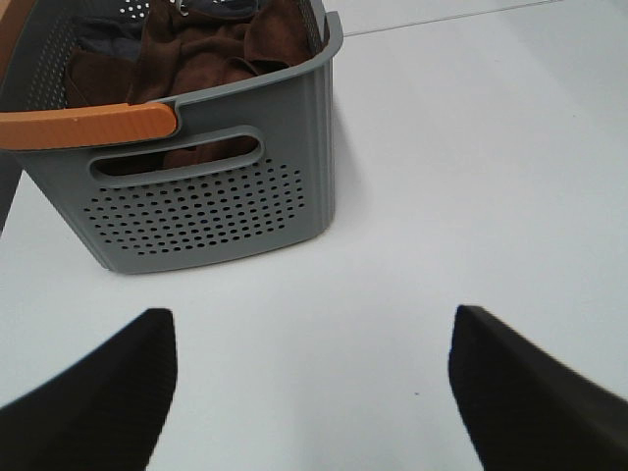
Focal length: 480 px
Q1. Estimate the camera's range to pixel (528,230). In centimetres, please. No need to be exact. Leave out the unit.
A1. 45

Q2. At what distance from the camera does the dark reddish-brown towel seen at (211,54) appear in centimetres? No need to be exact. Leave out the unit.
A2. 51

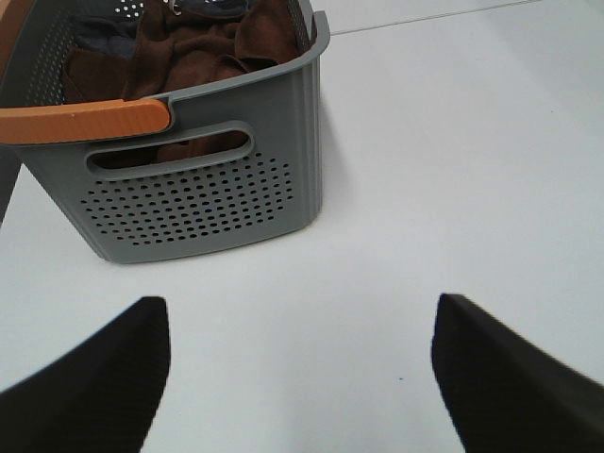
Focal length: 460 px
Q3. Estimate the camera's range to the towel seen at (203,47). In centimetres, please. No need to be exact. Leave out the unit.
A3. 51

Q4. At what distance from the camera does the grey basket seen at (209,189) appear in centimetres? No need to be exact. Leave out the unit.
A4. 38

